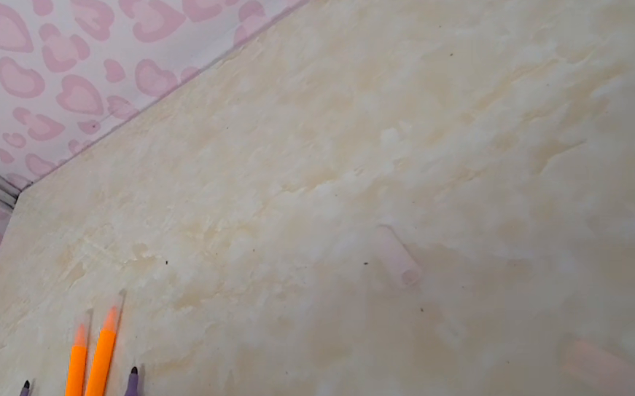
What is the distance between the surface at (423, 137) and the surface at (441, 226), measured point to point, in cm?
About 6.8 centimeters, straight-line.

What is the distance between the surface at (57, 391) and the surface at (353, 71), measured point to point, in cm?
About 39.5 centimeters, straight-line.

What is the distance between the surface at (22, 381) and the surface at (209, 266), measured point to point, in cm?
About 27.4 centimeters, straight-line.

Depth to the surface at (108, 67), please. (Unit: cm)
I'd say 62.2 centimeters.

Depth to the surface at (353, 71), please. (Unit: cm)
43.9 centimeters from the camera.

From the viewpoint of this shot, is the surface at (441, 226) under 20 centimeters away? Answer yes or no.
no

